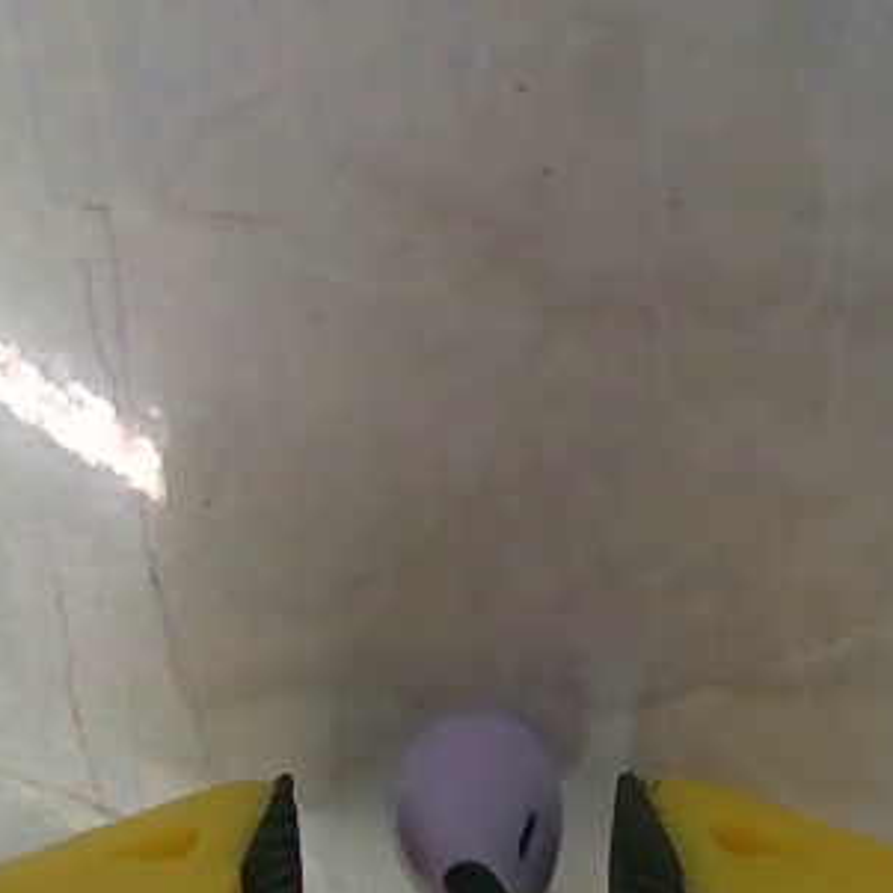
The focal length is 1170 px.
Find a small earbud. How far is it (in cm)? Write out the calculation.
Pixel: (479, 784)
Opposite edges: (404, 864), (553, 864)
Size in pixels = 553 − 404 = 149 px
Actual size ≈ 1.1 cm
Distance = focal length × actual size / size in pixels = 1170 × 1.1 / 149 = 8.6 cm
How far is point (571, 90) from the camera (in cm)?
7.4
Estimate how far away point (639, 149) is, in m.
0.07
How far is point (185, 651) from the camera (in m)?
0.10
